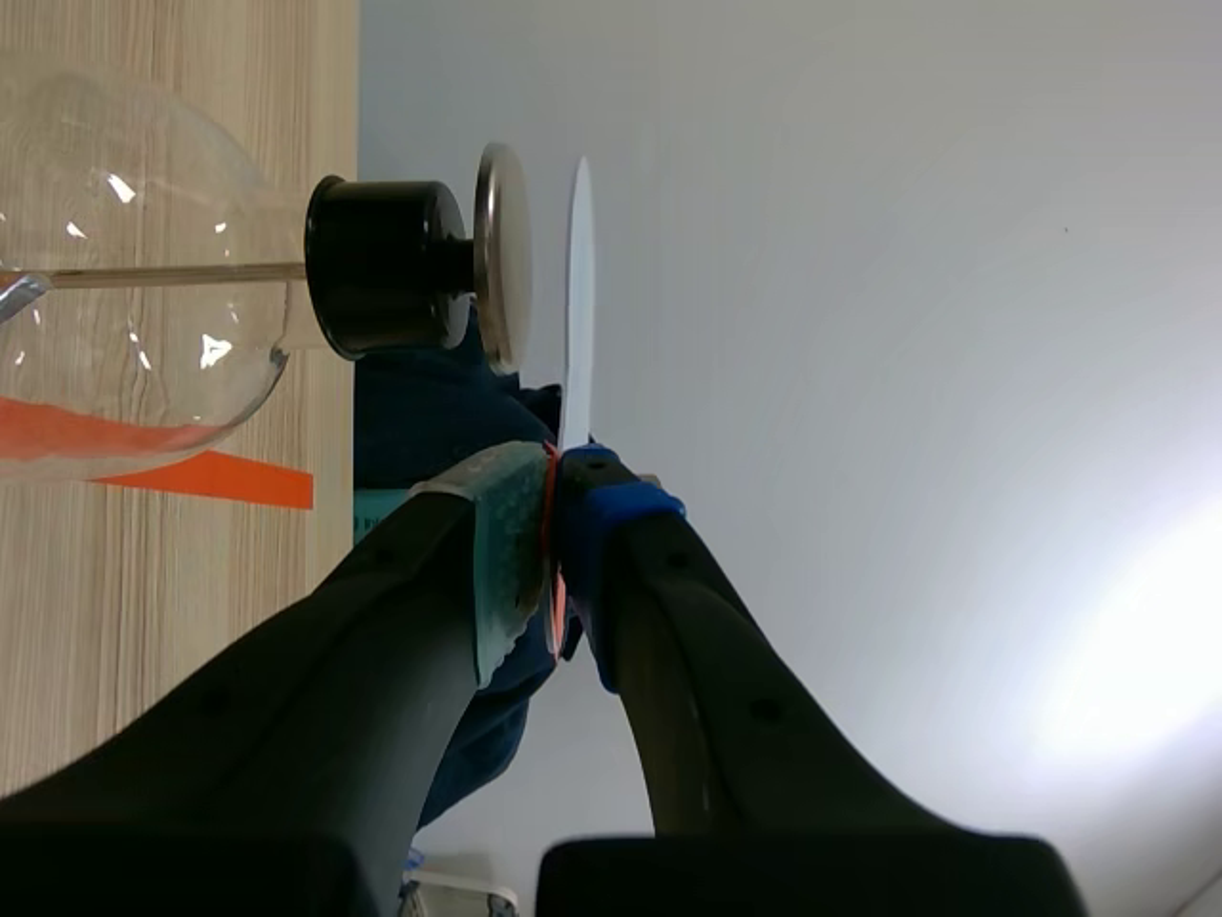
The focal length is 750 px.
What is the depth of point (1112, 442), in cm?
112.3
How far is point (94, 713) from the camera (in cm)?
24.5
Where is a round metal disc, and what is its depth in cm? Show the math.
Position in the image: (503, 218)
Edges: (503, 146), (503, 373)
Apparent size = 373 - 146 = 227 px
Physical size: about 4.7 cm
Distance from the camera = focal length * physical size / apparent size = 750 * 4.7 / 227 = 15.5 cm
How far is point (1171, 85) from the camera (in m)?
0.858
